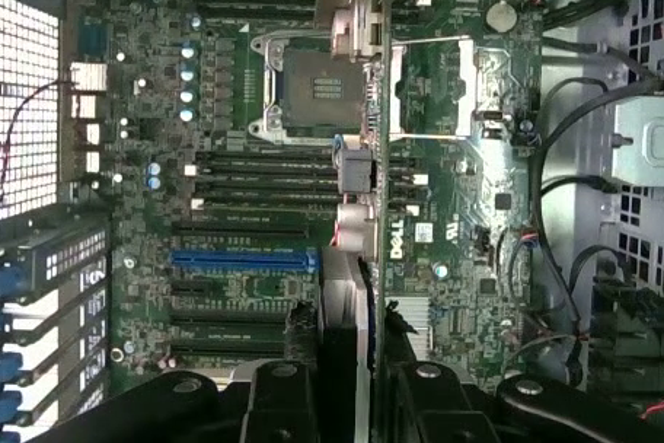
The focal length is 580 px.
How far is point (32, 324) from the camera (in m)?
0.28
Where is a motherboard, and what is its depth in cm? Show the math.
Position in the image: (227, 105)
Opposite edges: (90, 170), (526, 165)
Apparent size = sqrt((526 - 90)**2 + (170 - 165)**2) = 436 px
Real size ~ 28.9 cm
Depth = focal length * real size / apparent size = 580 * 28.9 / 436 = 38.4 cm
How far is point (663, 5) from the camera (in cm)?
35.1
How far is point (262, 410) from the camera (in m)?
0.09
